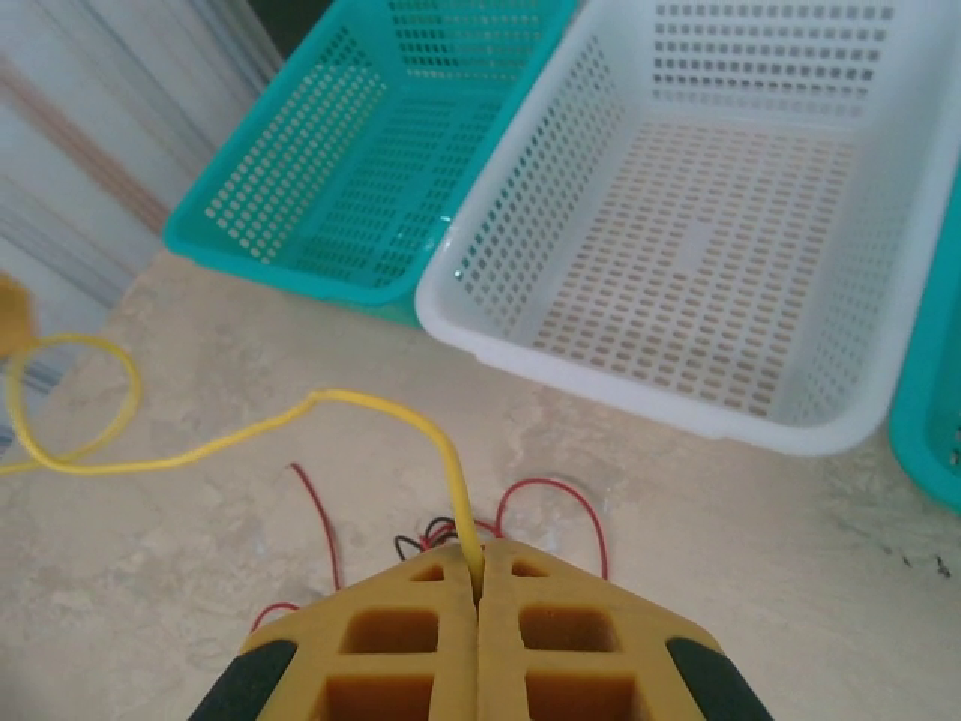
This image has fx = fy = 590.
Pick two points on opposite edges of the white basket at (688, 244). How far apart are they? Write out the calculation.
True size: about 27.0 cm
Edges: (510, 124), (933, 248)
Apparent size = sqrt((933 - 510)^2 + (248 - 124)^2) = 441 px
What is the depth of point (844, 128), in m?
0.458
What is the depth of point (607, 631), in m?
0.068
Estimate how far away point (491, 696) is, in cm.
5.5
